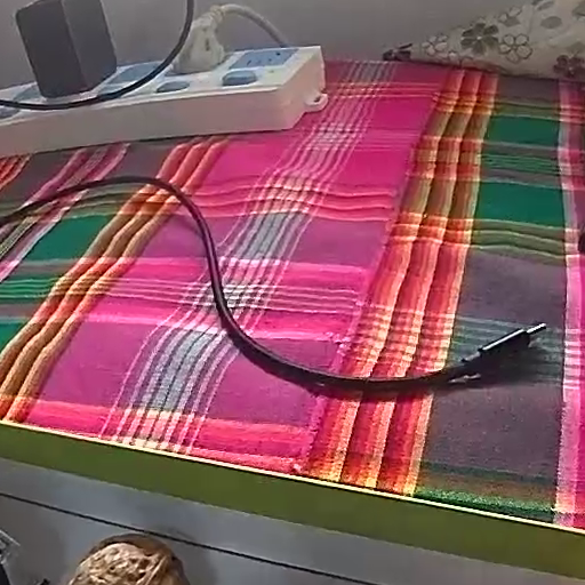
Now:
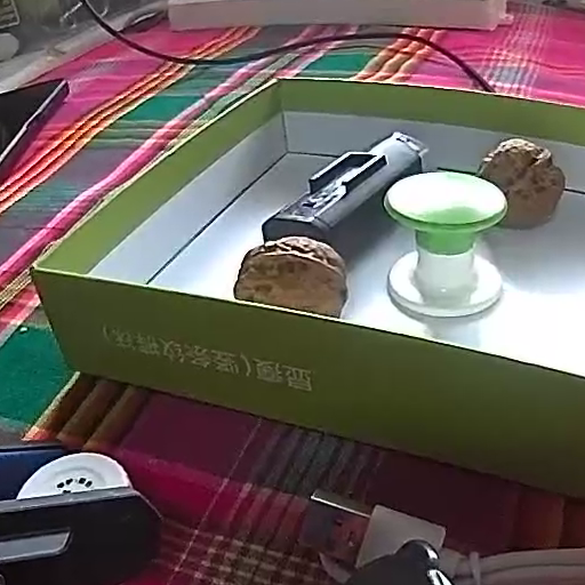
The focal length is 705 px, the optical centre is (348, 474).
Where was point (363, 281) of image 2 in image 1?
out of view
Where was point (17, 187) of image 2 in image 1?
out of view
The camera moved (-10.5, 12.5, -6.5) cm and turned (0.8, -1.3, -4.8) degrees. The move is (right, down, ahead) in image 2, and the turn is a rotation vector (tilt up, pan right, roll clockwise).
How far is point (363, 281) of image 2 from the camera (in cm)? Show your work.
In image 1: out of view, so can't triangulate
Estimated depth: about 20.4 cm
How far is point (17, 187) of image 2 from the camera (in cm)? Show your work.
In image 1: out of view, so can't triangulate
Estimated depth: about 28.6 cm
